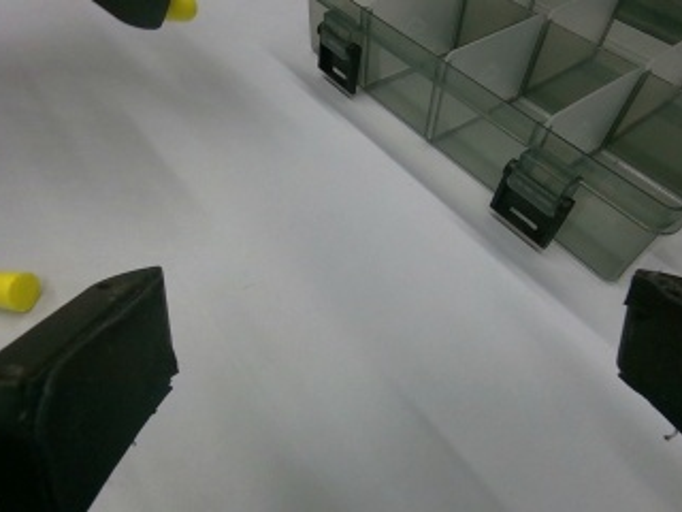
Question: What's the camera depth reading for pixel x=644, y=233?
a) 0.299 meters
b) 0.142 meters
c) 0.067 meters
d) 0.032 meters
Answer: b) 0.142 meters

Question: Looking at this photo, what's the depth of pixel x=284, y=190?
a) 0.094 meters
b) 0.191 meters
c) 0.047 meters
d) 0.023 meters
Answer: b) 0.191 meters

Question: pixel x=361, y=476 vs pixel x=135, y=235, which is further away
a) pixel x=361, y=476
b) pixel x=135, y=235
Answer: b) pixel x=135, y=235

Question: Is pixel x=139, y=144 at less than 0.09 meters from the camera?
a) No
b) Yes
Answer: a) No

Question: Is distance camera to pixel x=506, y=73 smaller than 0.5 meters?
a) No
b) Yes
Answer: b) Yes

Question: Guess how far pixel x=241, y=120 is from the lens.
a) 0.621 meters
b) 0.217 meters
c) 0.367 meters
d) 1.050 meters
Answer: b) 0.217 meters

